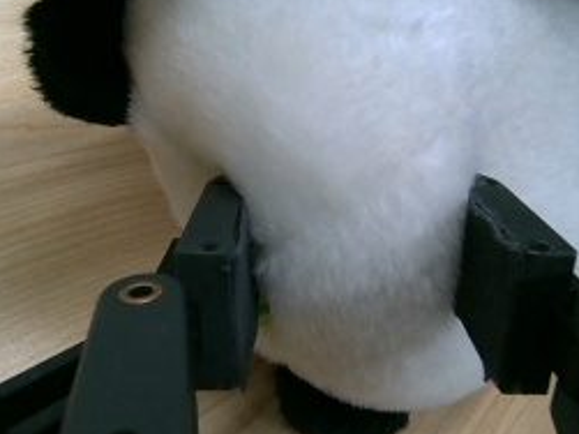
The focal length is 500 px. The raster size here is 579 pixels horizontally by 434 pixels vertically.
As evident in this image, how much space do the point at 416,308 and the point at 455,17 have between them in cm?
5.9

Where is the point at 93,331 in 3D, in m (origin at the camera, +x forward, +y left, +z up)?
(0.063, 0.024, -0.014)

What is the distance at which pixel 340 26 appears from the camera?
0.089 m

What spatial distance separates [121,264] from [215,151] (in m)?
0.064

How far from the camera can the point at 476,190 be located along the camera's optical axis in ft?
0.305

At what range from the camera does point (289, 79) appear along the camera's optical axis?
9.0cm

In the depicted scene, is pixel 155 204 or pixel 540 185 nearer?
pixel 540 185

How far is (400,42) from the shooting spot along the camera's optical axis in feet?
0.299

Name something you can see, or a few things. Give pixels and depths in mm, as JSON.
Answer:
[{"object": "plush panda", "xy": [377, 146], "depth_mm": 92}]

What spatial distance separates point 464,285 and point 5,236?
11.9cm

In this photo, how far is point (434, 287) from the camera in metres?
0.101

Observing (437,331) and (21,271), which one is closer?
(437,331)

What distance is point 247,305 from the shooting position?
8.8 cm

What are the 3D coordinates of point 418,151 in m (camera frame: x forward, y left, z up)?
(0.094, -0.024, 0.012)

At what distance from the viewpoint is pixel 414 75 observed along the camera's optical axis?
92mm

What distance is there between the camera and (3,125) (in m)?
0.155

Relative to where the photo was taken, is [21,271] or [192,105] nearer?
[192,105]

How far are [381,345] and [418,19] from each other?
0.224ft
